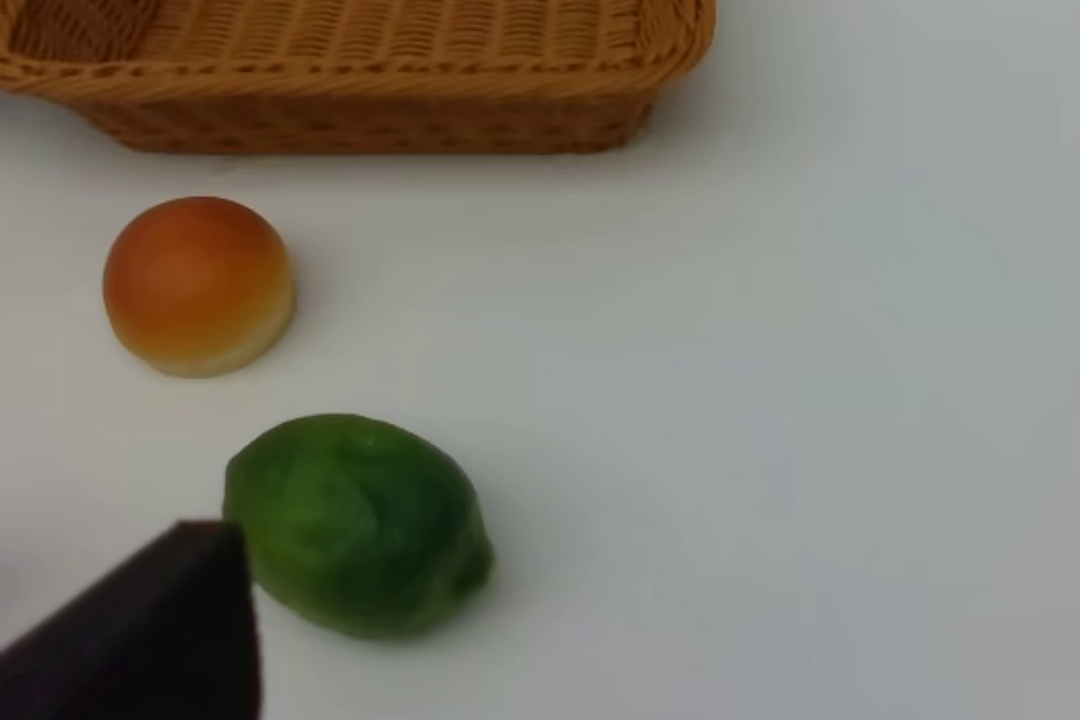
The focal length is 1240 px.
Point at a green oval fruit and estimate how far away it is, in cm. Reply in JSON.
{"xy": [361, 524], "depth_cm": 35.5}
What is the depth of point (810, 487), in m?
0.423
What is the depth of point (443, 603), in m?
0.371
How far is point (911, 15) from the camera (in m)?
0.602
